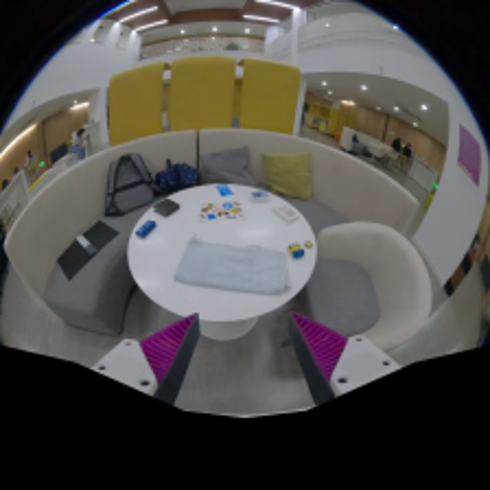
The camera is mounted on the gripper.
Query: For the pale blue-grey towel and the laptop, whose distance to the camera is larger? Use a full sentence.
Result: Depth comparison of the pale blue-grey towel and the laptop: the farther is the laptop.
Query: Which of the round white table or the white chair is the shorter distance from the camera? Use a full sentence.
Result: Between the round white table and the white chair, the lens is nearest to the round white table.
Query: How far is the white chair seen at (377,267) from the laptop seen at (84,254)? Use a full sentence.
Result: The white chair and the laptop sit about 69.4 in from each other.
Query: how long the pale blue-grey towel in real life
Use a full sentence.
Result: Taking its longest dimension, the pale blue-grey towel measures about 15.4 in.
